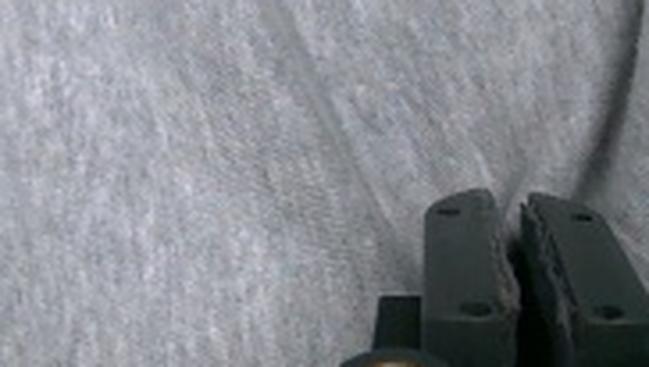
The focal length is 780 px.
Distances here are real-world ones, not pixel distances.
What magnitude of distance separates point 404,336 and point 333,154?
41 millimetres

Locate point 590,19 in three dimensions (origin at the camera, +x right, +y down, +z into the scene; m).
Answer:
(0.046, -0.028, 0.131)

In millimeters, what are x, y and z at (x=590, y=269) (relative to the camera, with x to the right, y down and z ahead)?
(31, 10, 87)

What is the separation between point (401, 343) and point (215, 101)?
5.7 centimetres

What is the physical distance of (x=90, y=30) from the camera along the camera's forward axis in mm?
138

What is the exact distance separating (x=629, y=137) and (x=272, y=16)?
63mm

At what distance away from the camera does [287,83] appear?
0.130m

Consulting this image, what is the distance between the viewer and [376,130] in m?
0.125

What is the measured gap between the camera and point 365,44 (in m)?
0.133

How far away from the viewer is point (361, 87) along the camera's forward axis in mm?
129

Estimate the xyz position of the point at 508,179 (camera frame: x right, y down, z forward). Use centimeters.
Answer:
(2.9, -0.1, 11.9)

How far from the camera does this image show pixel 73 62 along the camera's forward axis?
0.442ft

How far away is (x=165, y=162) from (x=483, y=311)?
0.060 metres

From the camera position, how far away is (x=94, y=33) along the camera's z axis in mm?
137

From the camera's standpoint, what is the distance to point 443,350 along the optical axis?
8.1 centimetres

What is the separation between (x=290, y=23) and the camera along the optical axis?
0.446 feet
